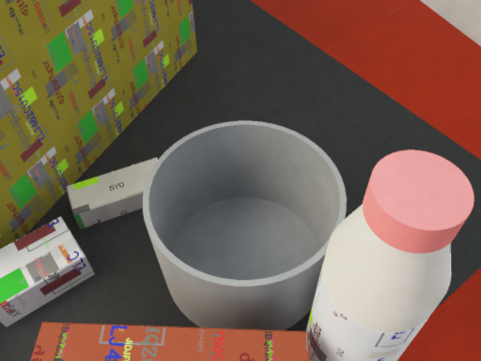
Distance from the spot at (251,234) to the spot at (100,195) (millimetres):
97
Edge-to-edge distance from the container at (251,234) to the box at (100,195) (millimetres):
19
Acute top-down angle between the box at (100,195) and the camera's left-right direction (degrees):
23
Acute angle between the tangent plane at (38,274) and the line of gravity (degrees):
89
